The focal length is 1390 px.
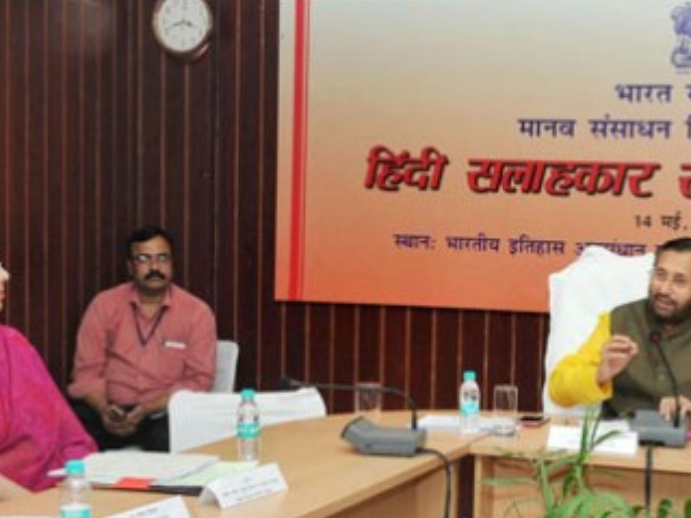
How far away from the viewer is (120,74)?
233 inches

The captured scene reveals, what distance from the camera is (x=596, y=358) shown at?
416 centimetres

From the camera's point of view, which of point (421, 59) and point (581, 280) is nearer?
point (581, 280)

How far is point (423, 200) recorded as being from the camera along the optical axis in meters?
5.54

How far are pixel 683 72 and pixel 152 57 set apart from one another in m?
2.23

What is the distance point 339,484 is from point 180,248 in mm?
3107

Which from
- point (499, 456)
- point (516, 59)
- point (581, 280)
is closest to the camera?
point (499, 456)

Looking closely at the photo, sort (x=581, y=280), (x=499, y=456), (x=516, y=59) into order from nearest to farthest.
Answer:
(x=499, y=456) < (x=581, y=280) < (x=516, y=59)

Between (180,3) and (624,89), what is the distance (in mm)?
1884

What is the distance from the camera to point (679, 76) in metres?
5.10

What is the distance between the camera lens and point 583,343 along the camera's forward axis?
14.4 ft

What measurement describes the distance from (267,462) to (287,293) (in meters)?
2.53

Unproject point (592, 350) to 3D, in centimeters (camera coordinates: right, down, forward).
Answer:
(75, 28, 420)

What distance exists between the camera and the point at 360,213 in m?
5.65

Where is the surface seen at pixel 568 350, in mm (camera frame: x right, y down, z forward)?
(708, 290, 4392)

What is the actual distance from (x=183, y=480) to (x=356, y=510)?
1.60 feet

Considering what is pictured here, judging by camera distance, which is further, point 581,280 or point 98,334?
point 98,334

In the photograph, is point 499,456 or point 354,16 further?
point 354,16

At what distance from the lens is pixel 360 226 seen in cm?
565

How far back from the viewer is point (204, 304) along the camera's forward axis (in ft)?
18.3

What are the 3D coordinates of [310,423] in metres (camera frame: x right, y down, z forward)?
(-0.10, 0.46, 3.96)

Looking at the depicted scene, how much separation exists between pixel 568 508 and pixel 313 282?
3.70 m

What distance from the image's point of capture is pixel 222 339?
6.04 metres
